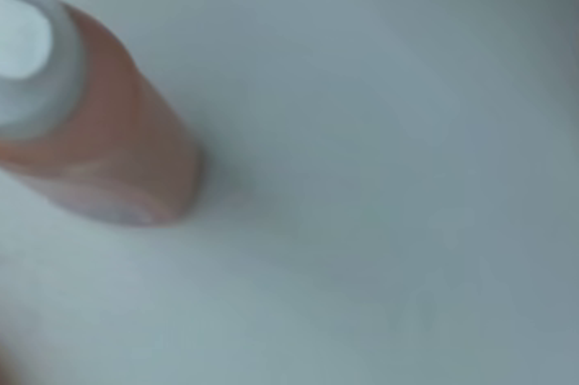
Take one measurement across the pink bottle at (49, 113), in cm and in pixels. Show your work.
Physical size ≈ 3.3 cm
Opposite edges: (16, 174), (100, 25)
Size in the image = √((100 - 16)² + (174 - 25)²) = 171 px
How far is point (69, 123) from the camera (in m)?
0.173
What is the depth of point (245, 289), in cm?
27.0
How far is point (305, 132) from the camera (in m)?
0.272
